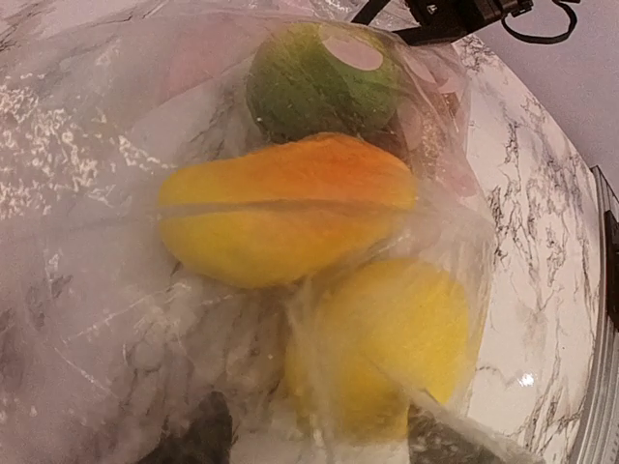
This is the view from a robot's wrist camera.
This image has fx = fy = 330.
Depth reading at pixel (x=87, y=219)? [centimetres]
Its depth is about 12.5 centimetres.

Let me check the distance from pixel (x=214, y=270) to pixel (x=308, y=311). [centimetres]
Around 4.3 centimetres.

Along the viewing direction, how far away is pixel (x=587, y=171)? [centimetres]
That's 40.2 centimetres.

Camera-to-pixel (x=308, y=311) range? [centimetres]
Looks like 13.5 centimetres.

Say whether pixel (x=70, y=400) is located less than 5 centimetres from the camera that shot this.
nope

